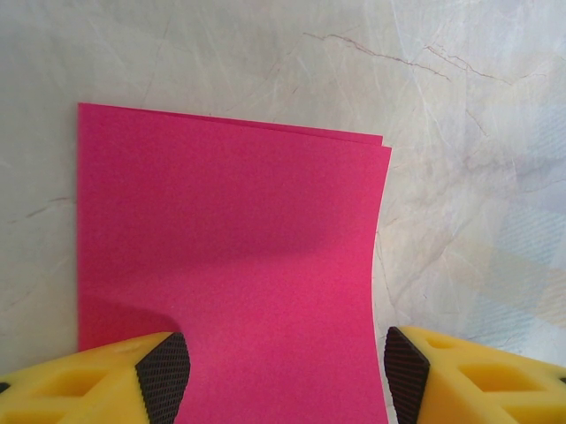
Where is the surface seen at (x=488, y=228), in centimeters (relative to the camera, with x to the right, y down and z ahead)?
(11.7, 0.8, 19.1)

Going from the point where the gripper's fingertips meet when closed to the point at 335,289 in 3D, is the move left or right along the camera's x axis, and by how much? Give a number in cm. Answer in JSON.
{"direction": "right", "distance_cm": 2.0}

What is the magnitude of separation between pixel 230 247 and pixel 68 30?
57 millimetres

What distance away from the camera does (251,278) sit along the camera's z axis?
99 mm

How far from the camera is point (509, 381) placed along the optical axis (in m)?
0.066

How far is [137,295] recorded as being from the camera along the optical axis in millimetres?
80

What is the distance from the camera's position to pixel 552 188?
23.9 centimetres

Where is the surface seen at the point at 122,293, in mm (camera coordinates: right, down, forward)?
(-35, 18, 78)

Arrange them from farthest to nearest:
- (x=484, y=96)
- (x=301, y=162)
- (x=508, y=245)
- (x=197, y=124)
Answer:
1. (x=508, y=245)
2. (x=484, y=96)
3. (x=301, y=162)
4. (x=197, y=124)

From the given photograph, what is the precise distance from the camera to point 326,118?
3.98 inches

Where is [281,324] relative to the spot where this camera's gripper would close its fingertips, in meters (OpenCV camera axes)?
(0.000, 0.001, 0.019)

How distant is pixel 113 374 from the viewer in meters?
0.065

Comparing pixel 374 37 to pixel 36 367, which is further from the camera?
pixel 374 37

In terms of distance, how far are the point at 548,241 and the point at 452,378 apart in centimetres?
27.1

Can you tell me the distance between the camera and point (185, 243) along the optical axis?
84mm

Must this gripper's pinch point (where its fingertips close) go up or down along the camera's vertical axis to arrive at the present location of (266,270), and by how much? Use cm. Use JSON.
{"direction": "up", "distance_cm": 1.8}

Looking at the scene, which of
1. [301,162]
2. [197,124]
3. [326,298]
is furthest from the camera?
[326,298]

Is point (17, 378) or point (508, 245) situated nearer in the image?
point (17, 378)

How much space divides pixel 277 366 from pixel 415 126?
0.322 feet

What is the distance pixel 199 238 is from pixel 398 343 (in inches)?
2.15

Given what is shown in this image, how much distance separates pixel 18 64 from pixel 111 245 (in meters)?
0.037

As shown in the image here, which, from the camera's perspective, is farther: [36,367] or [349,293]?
[349,293]

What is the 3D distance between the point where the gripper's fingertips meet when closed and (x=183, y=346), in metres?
0.026

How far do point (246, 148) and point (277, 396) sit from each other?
0.283ft

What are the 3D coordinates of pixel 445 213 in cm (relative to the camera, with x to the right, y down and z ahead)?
(7.6, 0.0, 15.8)

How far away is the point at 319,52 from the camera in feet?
0.307

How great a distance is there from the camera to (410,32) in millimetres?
113
